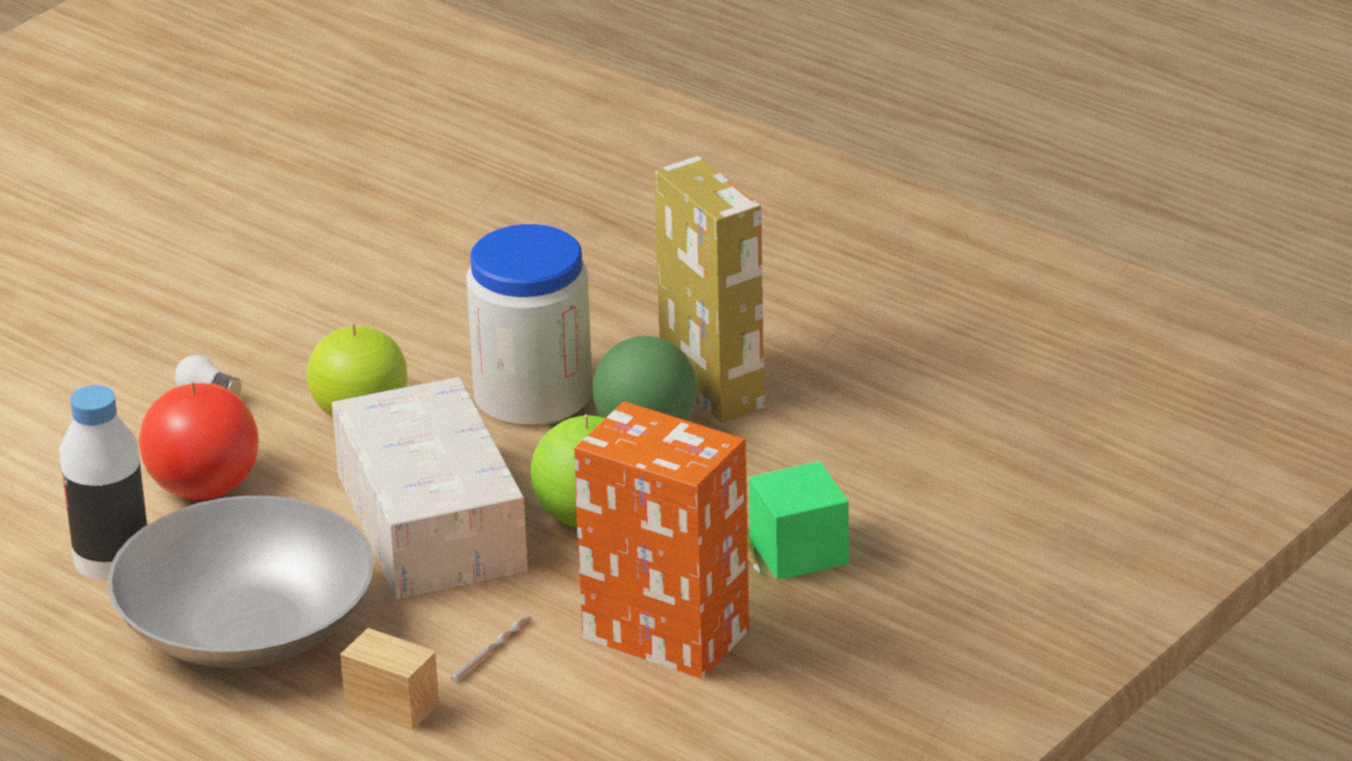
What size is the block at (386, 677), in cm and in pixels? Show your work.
Real size ≈ 6.6 cm
Opposite edges: (341, 662), (438, 695)
Apparent size = √((438 − 341)² + (695 − 662)²) = 102 px
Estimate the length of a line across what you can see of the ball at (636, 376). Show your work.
Real size ≈ 7.2 cm
Opposite edges: (594, 375), (696, 379)
Apparent size = √((696 − 594)² + (379 − 375)²) = 102 px
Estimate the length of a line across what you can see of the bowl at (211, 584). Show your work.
Real size ≈ 17.4 cm
Opposite edges: (109, 595), (372, 569)
Apparent size = √((372 − 109)² + (595 − 569)²) = 264 px
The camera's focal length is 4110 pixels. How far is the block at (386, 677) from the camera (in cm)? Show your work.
Distance = focal length × real size ÷ apparent size = 4110 × 6.6 ÷ 102 = 265.9 cm
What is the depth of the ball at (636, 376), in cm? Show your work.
Distance = focal length × real size ÷ apparent size = 4110 × 7.2 ÷ 102 = 290.1 cm
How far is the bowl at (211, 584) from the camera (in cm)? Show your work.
Distance = focal length × real size ÷ apparent size = 4110 × 17.4 ÷ 264 = 270.9 cm
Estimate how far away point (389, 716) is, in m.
2.660
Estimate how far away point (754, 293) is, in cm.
290.2
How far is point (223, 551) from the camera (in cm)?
279.8
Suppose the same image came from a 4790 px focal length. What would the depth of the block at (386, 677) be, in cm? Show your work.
Distance = focal length × real size ÷ apparent size = 4790 × 6.6 ÷ 102 = 309.9 cm
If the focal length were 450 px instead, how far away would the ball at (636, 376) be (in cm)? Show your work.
Distance = focal length × real size ÷ apparent size = 450 × 7.2 ÷ 102 = 31.8 cm
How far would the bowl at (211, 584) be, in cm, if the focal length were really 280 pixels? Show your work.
Distance = focal length × real size ÷ apparent size = 280 × 17.4 ÷ 264 = 18.5 cm
